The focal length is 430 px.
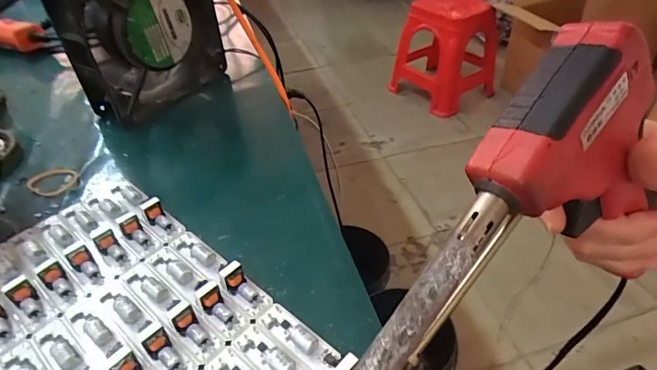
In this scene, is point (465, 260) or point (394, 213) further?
point (394, 213)

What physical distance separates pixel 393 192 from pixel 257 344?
4.028 ft

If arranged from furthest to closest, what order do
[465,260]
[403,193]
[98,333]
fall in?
[403,193] > [98,333] > [465,260]

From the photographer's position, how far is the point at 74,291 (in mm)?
224

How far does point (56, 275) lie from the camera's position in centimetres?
22.6

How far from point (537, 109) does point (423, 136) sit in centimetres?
155.0

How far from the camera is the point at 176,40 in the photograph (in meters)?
0.366

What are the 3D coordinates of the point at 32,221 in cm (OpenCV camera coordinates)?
(-19.0, 2.4, 27.6)

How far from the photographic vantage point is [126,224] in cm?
25.1

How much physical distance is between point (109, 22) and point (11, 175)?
5.25 inches

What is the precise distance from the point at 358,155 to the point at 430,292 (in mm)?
1451

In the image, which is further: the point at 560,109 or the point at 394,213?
the point at 394,213

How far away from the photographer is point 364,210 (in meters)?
1.281

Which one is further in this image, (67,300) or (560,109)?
(67,300)

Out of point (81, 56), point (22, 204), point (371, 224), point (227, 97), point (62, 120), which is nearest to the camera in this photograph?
point (22, 204)

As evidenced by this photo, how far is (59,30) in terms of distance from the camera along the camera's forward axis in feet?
1.035

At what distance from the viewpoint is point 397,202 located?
1353mm

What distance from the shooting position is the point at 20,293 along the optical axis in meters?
0.217

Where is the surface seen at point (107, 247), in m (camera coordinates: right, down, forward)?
(-0.124, 0.035, 0.242)

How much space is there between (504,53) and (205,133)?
1.664 metres

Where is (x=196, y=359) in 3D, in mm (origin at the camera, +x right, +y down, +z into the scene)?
(-60, 79, 195)

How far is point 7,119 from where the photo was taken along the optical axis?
1.306ft

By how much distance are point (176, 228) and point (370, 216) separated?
3.441 ft
